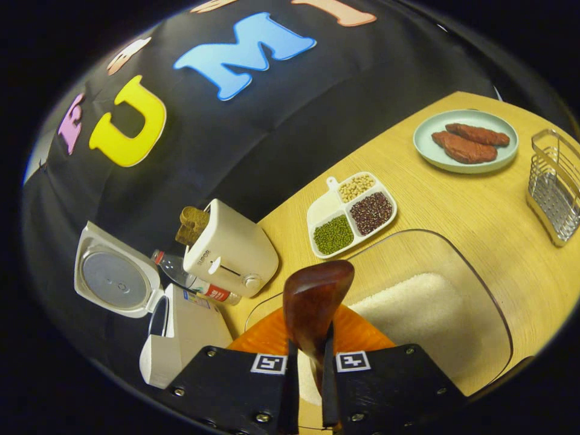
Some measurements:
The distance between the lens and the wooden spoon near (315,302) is 70 mm.
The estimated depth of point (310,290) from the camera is 69 mm.
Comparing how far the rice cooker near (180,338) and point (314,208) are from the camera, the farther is point (314,208).
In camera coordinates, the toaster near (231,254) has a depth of 289 mm.
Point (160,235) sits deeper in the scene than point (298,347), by 518 mm.
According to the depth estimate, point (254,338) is 86 mm from the camera.
